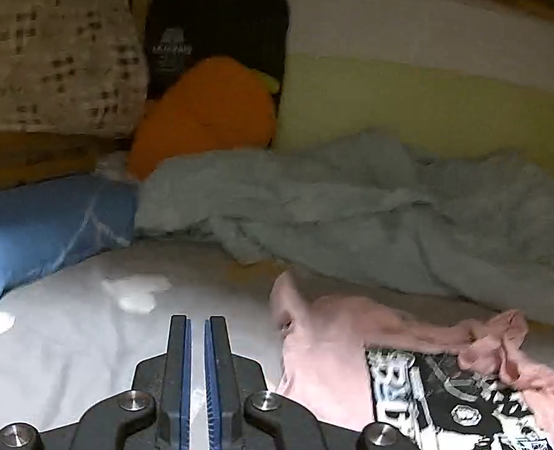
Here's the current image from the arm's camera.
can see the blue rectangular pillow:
yes
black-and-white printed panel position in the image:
(464, 427)
